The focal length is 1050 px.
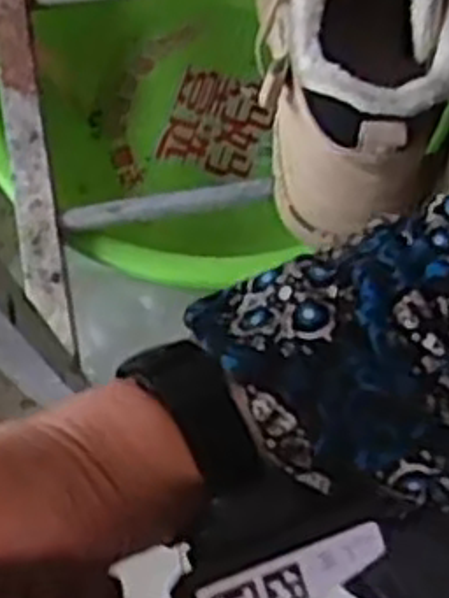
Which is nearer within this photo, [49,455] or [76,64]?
[49,455]

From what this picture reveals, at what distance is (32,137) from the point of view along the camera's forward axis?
66.7 centimetres

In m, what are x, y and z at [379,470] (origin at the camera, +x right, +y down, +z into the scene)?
(0.049, 0.054, 0.335)

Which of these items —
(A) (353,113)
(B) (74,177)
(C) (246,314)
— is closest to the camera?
(C) (246,314)

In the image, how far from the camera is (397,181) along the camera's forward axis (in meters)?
0.586

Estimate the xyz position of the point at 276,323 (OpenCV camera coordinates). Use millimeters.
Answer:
(17, 8, 347)

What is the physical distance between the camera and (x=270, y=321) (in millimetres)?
348

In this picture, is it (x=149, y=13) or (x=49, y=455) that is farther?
(x=149, y=13)

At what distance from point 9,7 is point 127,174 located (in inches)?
6.80

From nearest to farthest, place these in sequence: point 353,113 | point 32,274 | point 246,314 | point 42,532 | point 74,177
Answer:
point 42,532 → point 246,314 → point 353,113 → point 32,274 → point 74,177

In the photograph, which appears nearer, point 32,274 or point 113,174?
point 32,274

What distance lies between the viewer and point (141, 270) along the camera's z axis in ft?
2.211

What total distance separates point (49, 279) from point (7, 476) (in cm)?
35.2

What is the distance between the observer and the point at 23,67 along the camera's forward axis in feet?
2.229

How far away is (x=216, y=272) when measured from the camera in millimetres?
672

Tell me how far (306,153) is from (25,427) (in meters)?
0.316

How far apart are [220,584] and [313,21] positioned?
0.331 meters

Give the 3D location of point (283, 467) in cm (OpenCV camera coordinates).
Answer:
(1.8, 5.3, 33.1)

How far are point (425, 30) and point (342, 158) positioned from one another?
0.077m

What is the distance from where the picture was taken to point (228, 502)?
1.071 feet

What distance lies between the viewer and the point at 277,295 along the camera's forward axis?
355 mm

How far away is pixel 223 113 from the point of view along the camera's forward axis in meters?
0.831

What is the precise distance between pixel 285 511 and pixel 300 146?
1.030 ft
